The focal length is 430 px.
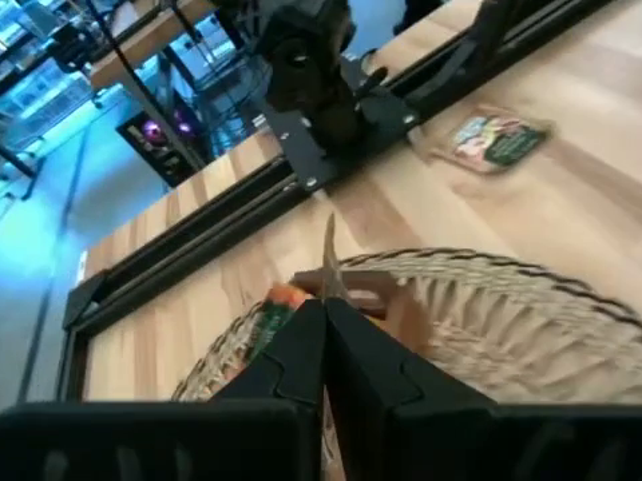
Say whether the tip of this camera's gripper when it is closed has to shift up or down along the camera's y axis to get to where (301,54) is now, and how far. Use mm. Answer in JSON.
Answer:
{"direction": "up", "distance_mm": 170}

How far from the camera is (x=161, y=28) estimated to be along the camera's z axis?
139.8cm

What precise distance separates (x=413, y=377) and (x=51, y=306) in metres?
2.622

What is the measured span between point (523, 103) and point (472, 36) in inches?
3.12

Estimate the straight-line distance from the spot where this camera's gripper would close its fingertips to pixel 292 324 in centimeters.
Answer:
2.2

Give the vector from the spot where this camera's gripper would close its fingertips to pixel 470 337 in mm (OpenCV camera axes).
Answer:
(90, 40, 164)

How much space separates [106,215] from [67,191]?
927mm

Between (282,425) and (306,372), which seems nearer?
(282,425)

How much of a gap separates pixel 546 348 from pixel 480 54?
0.280 meters

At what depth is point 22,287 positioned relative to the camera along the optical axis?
2.538m

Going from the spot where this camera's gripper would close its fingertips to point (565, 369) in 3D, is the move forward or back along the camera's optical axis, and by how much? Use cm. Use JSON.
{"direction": "forward", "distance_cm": 13.0}

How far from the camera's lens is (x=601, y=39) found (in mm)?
393

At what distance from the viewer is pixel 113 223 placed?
8.079 feet

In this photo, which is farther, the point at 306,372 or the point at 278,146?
the point at 278,146

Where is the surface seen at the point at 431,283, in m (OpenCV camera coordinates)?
(0.076, 0.030, 0.307)

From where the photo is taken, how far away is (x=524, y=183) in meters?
0.334

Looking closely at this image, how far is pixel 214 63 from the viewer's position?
285.7 centimetres

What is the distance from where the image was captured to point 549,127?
0.356 meters

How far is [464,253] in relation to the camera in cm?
31.3

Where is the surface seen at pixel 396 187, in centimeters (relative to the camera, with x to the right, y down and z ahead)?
(6.6, -4.7, 39.3)

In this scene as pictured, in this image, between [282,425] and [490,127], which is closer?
[282,425]

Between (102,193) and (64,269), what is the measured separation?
65.5 cm

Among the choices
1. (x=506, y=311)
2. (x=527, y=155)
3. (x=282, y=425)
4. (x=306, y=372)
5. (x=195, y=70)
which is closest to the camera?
(x=282, y=425)

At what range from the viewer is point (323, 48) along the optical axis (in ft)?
1.125

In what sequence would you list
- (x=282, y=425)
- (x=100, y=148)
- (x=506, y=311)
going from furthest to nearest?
(x=100, y=148)
(x=506, y=311)
(x=282, y=425)

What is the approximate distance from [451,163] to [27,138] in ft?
14.910

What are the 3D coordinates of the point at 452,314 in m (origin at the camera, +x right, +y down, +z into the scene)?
(0.084, 0.048, 0.287)
